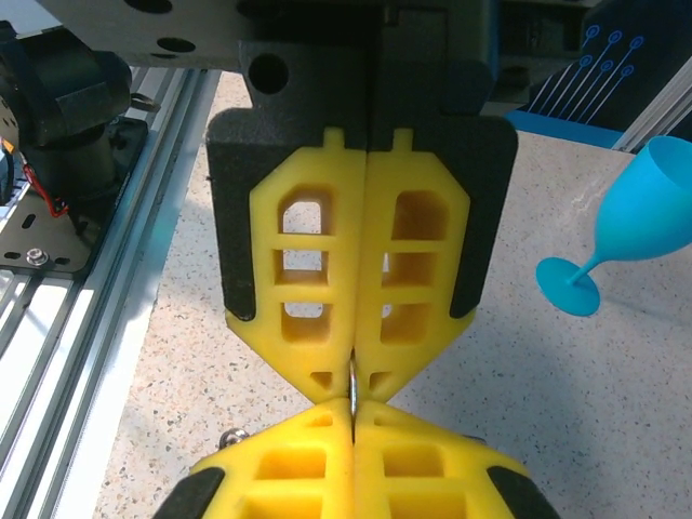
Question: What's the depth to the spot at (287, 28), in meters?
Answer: About 0.068 m.

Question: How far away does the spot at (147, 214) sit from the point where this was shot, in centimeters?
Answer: About 39.6 cm.

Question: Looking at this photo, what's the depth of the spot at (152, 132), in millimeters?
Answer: About 452 mm.

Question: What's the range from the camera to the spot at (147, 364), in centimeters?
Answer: About 30.6 cm.

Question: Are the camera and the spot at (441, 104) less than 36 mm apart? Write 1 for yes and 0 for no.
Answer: 0

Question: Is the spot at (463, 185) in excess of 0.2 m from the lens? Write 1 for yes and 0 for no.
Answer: 0

